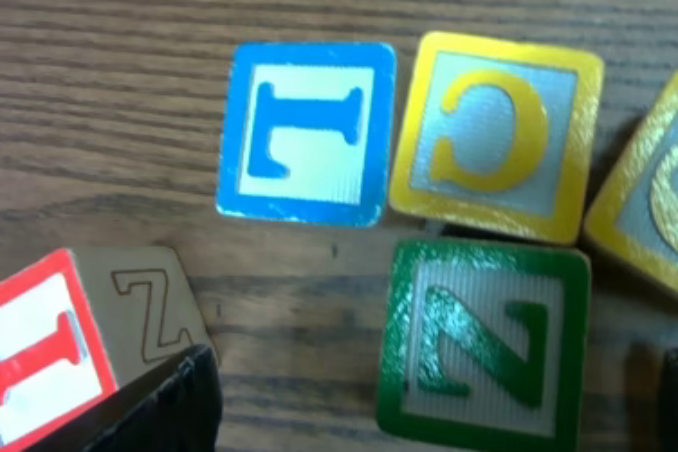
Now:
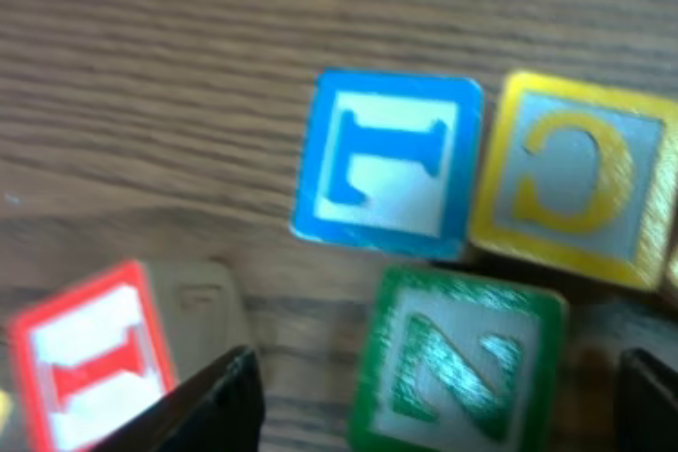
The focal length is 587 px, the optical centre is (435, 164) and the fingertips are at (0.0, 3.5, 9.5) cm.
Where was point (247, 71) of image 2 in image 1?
[180, 51]
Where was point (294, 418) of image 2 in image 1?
[248, 395]
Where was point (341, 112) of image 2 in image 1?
[258, 85]
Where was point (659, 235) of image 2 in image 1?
[577, 188]
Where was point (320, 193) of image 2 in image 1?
[240, 168]
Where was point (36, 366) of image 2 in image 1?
out of view
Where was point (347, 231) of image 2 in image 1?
[269, 204]
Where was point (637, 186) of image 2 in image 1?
[554, 140]
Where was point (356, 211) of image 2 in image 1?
[277, 184]
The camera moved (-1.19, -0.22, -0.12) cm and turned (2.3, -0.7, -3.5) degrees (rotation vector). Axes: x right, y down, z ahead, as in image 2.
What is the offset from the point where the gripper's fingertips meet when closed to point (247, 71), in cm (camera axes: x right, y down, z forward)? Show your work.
Match in image 1: (180, 51)
Lens distortion: small
Without the rotation = (180, 51) rotated by (-2.3, 0.7, 3.5) degrees = (197, 61)
Disparity in x = 197 - 247 = -50 px
Pixels from centre = 197 - 435 = -238 px
Depth = (focal length * move right - pixels from centre * move ahead) / disparity = (587 * (-1.19) - (-238) * (-0.12)) / (-50) = (-698.53 - 28.56) / (-50) = -727.09 / (-50) = 14.5 cm
Right of the camera = (x - centre x) * depth / focal length = (247 - 435) * 14.5 / 587 = -4.6 cm
Down from the camera = (y - centre y) * depth / focal length = (71 - 164) * 14.5 / 587 = -2.3 cm
Offset = (right, down, depth) - fingertips = (-4.6, -2.3, 14.5) - (0.0, 3.5, 9.5) = (-4.6, -5.8, 5.0) cm
Would the fingertips close on that exact spot? no
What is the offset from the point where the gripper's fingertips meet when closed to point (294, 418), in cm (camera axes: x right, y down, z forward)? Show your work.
Match in image 1: (248, 395)
Lens distortion: small
Without the rotation = (248, 395) rotated by (-2.3, 0.7, 3.5) degrees = (238, 410)
Disparity in x = 238 - 294 = -56 px
Pixels from centre = 238 - 435 = -197 px
Depth = (focal length * move right - pixels from centre * move ahead) / disparity = (587 * (-1.19) - (-197) * (-0.12)) / (-56) = (-698.53 - 23.64) / (-56) = -722.17 / (-56) = 12.9 cm
Right of the camera = (x - centre x) * depth / focal length = (294 - 435) * 12.9 / 587 = -3.1 cm
Down from the camera = (y - centre y) * depth / focal length = (418 - 164) * 12.9 / 587 = 5.6 cm
Offset = (right, down, depth) - fingertips = (-3.1, 5.6, 12.9) - (0.0, 3.5, 9.5) = (-3.1, 2.1, 3.4) cm
Would the fingertips close on that exact spot? no
